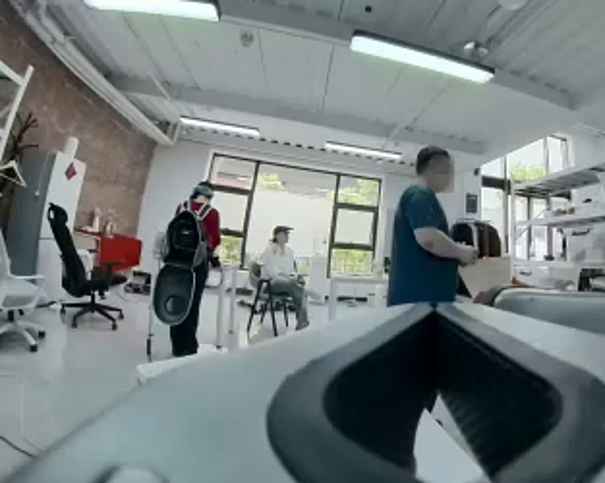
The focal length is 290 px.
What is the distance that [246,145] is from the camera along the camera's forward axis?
585.0cm

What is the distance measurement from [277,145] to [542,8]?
517.9 centimetres

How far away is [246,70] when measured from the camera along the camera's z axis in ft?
10.473

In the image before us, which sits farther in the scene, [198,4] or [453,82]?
[453,82]

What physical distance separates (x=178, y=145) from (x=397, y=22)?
5.139 meters

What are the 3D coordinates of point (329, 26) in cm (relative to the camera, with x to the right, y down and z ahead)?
(8.6, -168.4, 197.1)

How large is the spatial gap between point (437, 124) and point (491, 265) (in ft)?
9.681

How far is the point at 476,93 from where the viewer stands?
248.7cm

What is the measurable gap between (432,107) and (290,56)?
1801 mm

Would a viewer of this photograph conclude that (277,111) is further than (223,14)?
Yes

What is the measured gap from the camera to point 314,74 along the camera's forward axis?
117.08 inches

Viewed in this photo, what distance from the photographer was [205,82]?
12.139 ft

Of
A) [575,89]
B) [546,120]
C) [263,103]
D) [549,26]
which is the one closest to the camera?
[549,26]

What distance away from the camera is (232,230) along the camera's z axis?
617.5 cm

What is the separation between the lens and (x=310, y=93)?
3437mm

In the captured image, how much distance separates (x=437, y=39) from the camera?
1.862 metres

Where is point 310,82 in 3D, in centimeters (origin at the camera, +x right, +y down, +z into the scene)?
(-1.6, -180.7, 315.1)

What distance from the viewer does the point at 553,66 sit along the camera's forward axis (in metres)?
1.629

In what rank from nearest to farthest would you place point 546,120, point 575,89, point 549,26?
1. point 549,26
2. point 575,89
3. point 546,120

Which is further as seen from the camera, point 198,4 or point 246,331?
point 246,331

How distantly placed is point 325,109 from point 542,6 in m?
3.011

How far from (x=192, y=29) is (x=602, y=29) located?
3.783 m

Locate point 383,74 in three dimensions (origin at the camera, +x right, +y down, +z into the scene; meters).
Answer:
(0.740, -1.721, 2.632)
